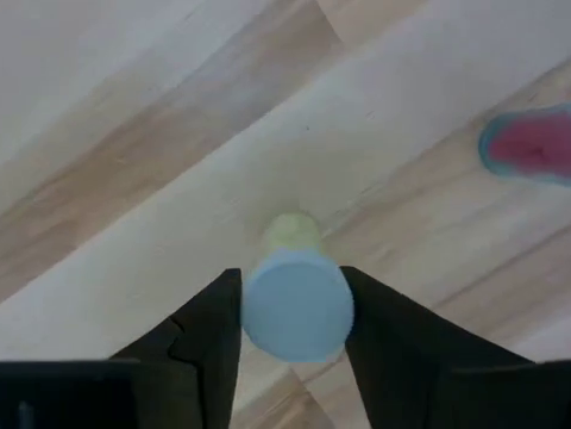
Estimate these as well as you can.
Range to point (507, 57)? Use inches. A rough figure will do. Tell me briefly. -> About 5 inches.
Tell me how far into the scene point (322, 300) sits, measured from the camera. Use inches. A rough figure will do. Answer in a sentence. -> That's 3 inches.
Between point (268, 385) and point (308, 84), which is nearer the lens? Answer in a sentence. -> Point (308, 84) is closest.
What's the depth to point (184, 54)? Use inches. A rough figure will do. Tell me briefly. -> 5 inches from the camera.
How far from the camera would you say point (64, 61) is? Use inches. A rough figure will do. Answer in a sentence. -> I'd say 5 inches.
